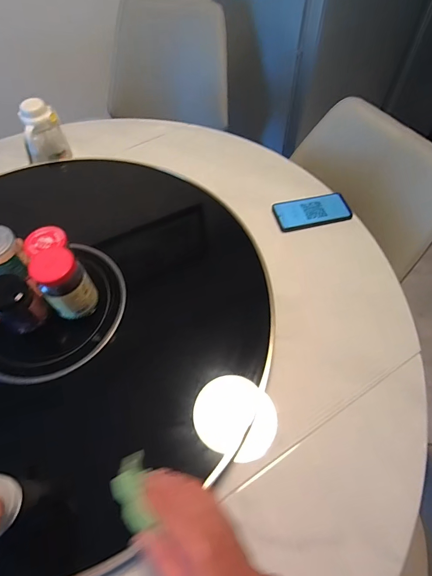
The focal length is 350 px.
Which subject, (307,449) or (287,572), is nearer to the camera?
(287,572)

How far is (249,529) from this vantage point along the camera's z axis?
48.7 centimetres

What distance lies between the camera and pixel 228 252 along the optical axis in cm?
206.4

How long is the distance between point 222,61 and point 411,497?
4.365 ft

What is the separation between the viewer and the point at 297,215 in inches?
30.96

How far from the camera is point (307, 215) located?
31.05 inches

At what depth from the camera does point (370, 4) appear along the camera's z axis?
1.211 m

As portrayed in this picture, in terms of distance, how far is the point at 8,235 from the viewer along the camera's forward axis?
0.583 m

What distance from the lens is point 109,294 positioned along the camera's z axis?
0.636m

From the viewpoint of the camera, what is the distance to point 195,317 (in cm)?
213.4

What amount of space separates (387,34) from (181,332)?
1.707 metres

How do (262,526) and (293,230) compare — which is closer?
(262,526)

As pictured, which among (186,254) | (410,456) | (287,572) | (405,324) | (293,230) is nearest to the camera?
(287,572)

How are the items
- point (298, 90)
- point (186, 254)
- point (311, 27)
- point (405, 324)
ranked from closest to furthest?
point (405, 324) < point (311, 27) < point (298, 90) < point (186, 254)

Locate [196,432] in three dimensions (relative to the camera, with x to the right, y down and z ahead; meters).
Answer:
(-0.101, 0.767, 1.859)

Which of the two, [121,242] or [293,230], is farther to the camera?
[121,242]

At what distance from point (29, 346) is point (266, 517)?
484 mm

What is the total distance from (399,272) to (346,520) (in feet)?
1.723

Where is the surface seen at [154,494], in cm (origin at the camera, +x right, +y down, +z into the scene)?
(-6.7, 22.3, 38.0)

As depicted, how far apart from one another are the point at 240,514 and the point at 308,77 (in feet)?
4.086

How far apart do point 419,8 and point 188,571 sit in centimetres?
159.1

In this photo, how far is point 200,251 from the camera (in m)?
2.151

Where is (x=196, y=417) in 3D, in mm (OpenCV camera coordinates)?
(-104, 695, 1879)
